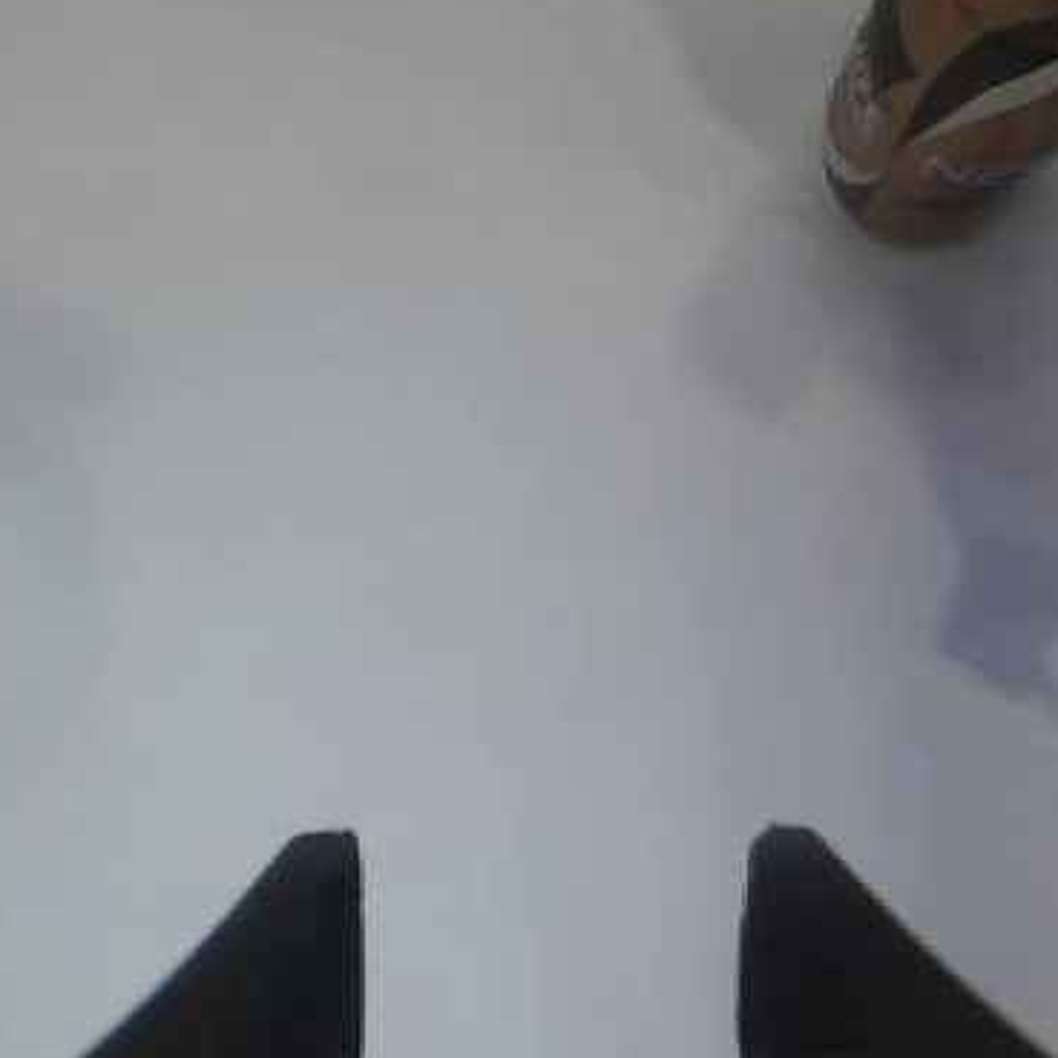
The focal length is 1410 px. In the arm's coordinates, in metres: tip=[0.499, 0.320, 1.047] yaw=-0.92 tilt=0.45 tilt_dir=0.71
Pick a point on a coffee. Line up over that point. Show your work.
Coffee: at (978, 76)
Going straight down, the gripper lands at: (564, 755)
Error right in the picture ~ 0.086 m
Error up in the picture ~ 0.147 m
Picture right, in the arm's axes = (cos(yaw), sin(yaw)) = (cos(-0.92), sin(-0.92)) = (0.606, -0.796)
Picture up, in the arm's axes = (-sin(yaw), cos(yaw)) = (0.796, 0.606)
Move = error right * picture right + error up * picture up = 0.086 * (0.606, -0.796) + 0.147 * (0.796, 0.606) = (0.169, 0.021) m
Goal = tip + move = (0.499, 0.320) + (0.169, 0.021) = (0.668, 0.341) m
Distance to move = sqrt(0.169**2 + 0.021**2) = 0.170 m
Already lined up (within 0.02 m)? 0.170 >= 0.02, so no
